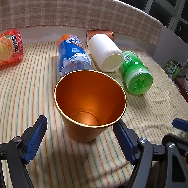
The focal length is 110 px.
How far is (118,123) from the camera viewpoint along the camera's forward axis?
0.343 ft

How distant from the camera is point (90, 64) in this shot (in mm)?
197

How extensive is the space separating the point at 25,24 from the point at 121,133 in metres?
0.365

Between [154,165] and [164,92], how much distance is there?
22.3 centimetres

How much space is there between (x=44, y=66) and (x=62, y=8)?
197 millimetres

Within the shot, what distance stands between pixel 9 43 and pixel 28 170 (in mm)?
247

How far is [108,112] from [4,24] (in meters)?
0.377

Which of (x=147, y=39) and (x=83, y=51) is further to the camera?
(x=147, y=39)

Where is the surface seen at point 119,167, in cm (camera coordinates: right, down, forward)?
(4.3, 11.1, 13.6)

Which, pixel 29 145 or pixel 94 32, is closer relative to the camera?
pixel 29 145

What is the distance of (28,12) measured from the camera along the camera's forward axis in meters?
0.209

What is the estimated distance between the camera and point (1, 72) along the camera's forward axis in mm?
188

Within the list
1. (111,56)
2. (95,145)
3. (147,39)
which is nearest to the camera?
(95,145)

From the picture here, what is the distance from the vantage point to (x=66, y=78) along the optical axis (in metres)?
0.116

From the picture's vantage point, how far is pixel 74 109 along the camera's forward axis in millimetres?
154

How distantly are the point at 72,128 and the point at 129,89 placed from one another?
6.97 inches

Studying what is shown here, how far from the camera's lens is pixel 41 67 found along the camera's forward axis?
0.759ft

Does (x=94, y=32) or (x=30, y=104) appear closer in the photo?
(x=30, y=104)

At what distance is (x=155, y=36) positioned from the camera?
43.5 cm

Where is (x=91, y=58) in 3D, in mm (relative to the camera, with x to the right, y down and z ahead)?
(-5, -106, 313)

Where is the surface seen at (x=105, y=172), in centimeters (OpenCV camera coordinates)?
(2.1, 11.2, 12.8)

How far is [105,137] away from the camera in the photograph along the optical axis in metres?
0.169

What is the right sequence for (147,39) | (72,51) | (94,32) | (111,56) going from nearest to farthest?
(72,51) < (111,56) < (94,32) < (147,39)
